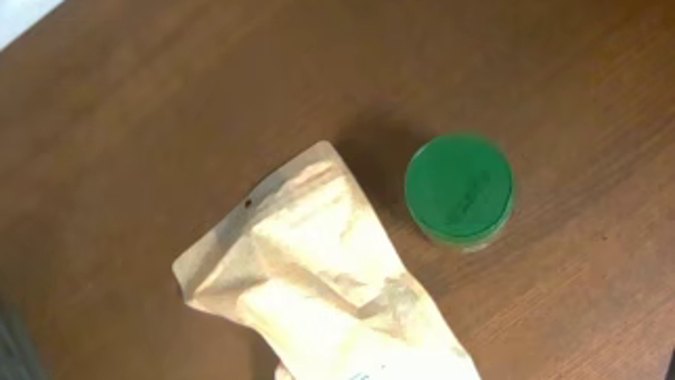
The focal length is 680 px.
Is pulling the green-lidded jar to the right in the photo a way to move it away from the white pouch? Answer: yes
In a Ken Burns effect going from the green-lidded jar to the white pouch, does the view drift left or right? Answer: left
